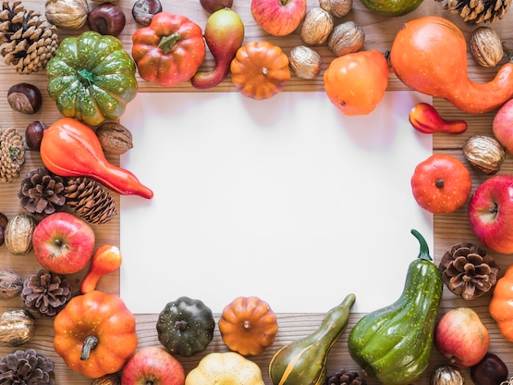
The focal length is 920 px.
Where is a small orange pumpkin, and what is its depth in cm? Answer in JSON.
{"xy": [95, 334], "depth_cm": 85.1}
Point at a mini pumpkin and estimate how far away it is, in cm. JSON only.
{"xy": [260, 69], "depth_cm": 86.5}
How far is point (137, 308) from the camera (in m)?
0.884
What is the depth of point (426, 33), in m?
0.841
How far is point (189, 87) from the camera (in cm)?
89.1
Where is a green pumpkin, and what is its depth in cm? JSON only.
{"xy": [91, 78], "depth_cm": 84.5}
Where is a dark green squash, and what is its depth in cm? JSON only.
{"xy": [186, 326], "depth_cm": 85.0}
